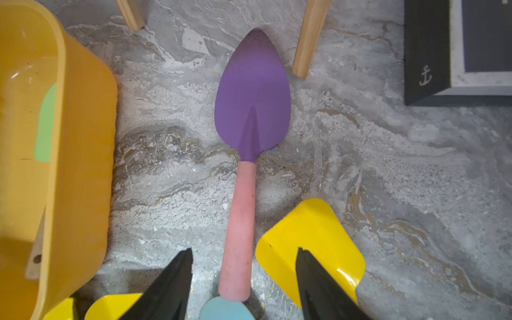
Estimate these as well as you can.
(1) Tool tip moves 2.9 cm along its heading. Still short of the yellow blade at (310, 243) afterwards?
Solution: yes
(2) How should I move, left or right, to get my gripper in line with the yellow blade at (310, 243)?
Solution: right
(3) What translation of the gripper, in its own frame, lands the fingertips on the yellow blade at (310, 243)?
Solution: right: 5.5 cm; down: 4.3 cm; forward: 4.5 cm
